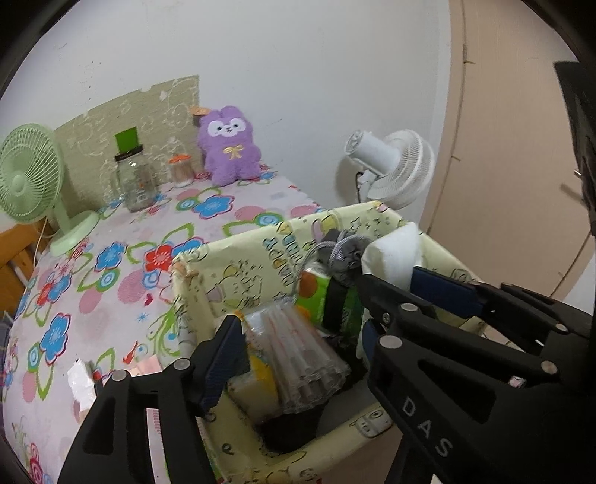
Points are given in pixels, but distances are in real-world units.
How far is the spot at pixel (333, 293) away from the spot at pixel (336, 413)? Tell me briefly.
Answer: Around 9.8 cm, point to point.
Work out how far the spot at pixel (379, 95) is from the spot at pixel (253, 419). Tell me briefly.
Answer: 95.4 cm or so.
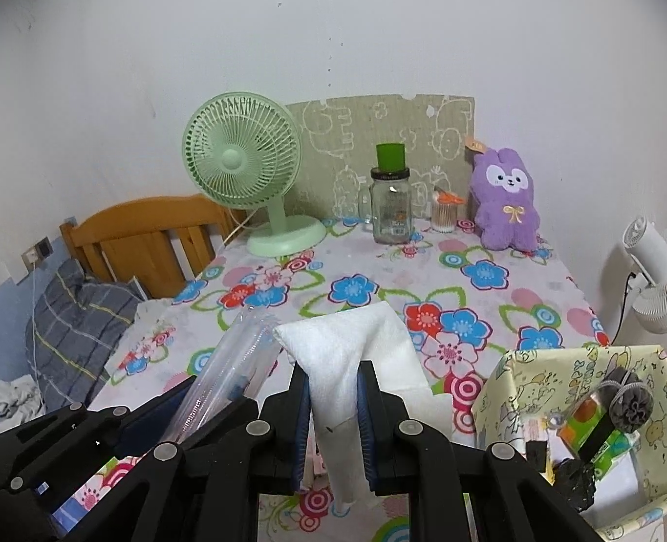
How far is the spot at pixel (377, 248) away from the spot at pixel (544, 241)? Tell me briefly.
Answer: Around 37.1 cm, point to point.
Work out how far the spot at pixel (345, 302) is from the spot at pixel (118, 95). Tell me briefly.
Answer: 91.5 cm or so.
